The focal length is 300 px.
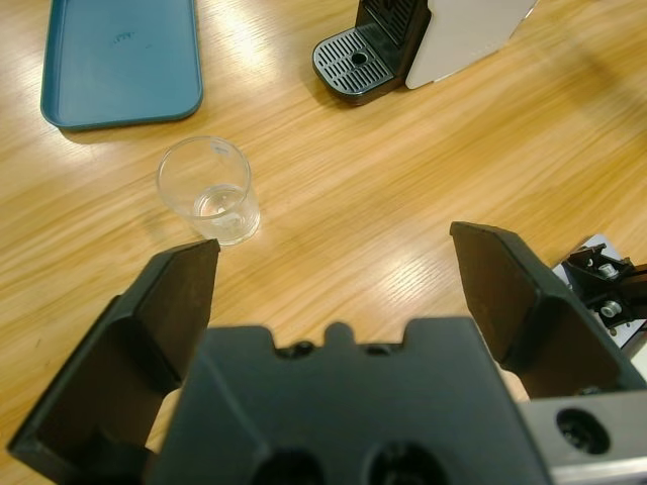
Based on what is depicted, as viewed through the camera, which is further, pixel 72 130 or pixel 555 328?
pixel 72 130

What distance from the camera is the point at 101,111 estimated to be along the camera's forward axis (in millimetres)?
327

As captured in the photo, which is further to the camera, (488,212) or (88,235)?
(488,212)

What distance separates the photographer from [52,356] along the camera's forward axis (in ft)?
0.88

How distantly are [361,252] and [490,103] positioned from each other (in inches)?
10.70

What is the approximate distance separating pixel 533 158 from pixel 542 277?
38.6 cm

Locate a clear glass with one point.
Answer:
(207, 193)

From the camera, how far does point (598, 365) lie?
6.2 cm

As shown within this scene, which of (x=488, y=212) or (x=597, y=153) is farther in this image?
(x=597, y=153)

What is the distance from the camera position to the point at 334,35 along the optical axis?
13.98 inches

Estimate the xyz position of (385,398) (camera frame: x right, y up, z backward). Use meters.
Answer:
(0.009, -0.021, -0.047)

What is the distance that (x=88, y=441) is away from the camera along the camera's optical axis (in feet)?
0.20

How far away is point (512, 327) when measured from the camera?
0.275 feet

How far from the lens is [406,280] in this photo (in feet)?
1.06

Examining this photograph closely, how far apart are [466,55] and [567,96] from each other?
6.50 inches

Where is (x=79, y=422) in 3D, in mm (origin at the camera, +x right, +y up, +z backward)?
(-52, -33, -61)

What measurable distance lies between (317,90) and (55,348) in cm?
38.6

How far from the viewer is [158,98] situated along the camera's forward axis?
1.109ft
